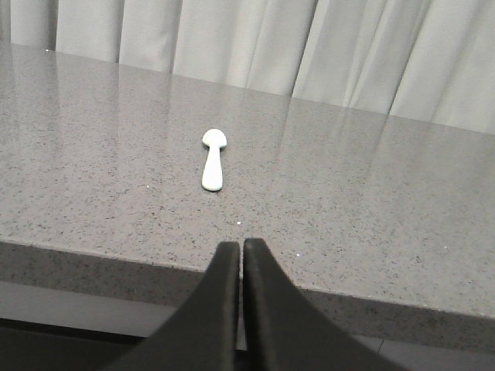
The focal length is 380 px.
What's the left-right separation from the fingertips to the spoon?
A. right: 25 mm
B. left: 25 mm
Answer:
B
What forward advance puts the fingertips level with the spoon?
A. 379 mm
B. 552 mm
Answer:
A
